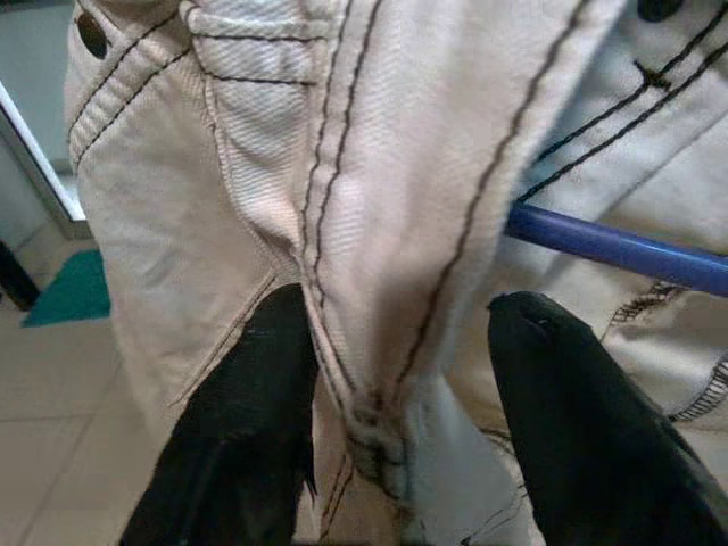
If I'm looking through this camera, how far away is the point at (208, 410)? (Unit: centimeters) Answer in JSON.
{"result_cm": 6.3}

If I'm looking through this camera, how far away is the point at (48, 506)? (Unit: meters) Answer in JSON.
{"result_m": 0.854}

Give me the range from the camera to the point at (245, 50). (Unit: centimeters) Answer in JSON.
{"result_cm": 7.8}

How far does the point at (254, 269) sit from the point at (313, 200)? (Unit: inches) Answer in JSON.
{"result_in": 1.6}

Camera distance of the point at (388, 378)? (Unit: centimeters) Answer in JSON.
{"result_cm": 7.4}

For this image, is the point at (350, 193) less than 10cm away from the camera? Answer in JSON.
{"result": true}

